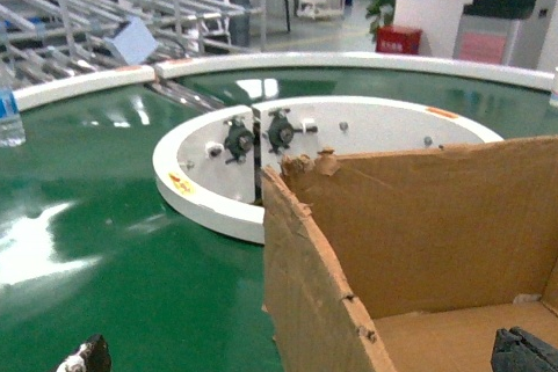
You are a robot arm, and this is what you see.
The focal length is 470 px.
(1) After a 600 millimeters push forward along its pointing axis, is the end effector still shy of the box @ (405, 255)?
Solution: no
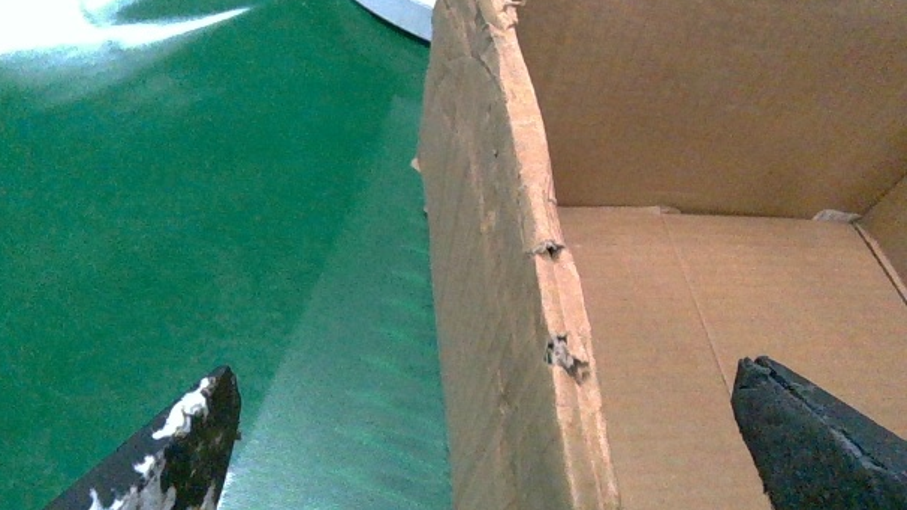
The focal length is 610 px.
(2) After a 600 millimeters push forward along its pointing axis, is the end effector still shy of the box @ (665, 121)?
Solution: no
